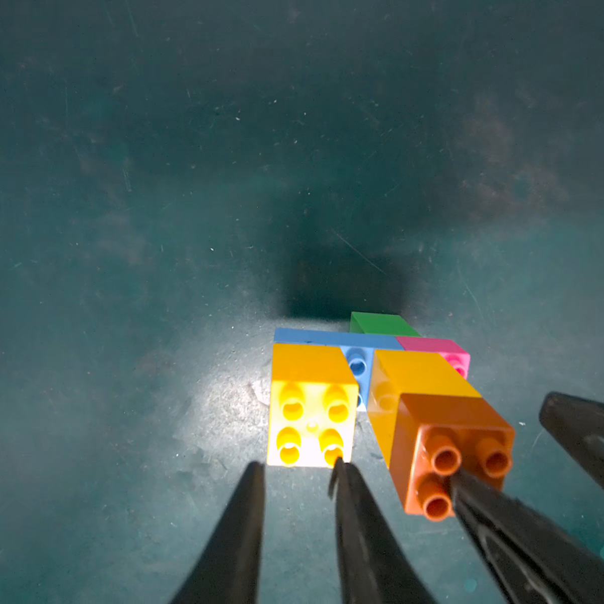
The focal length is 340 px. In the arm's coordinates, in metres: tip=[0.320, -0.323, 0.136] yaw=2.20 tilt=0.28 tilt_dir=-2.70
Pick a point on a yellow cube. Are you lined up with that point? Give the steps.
Yellow cube: at (311, 419)
Going straight down, the gripper lands at: (297, 427)
Error right in the picture: about 0.005 m
Error up in the picture: about 0.002 m
Picture right, in the arm's axes = (cos(yaw), sin(yaw)) = (cos(2.20), sin(2.20)) = (-0.589, 0.808)
Picture up, in the arm's axes = (-sin(yaw), cos(yaw)) = (-0.808, -0.589)
Move = error right * picture right + error up * picture up = 0.005 * (-0.589, 0.808) + 0.002 * (-0.808, -0.589) = (-0.005, 0.003) m
Goal = tip + move = (0.320, -0.323) + (-0.005, 0.003) = (0.315, -0.320) m
Length of the move = sqrt((-0.005)^2 + 0.003^2) = 0.006 m
Lined up (within 0.02 m)? 0.006 < 0.02, so yes
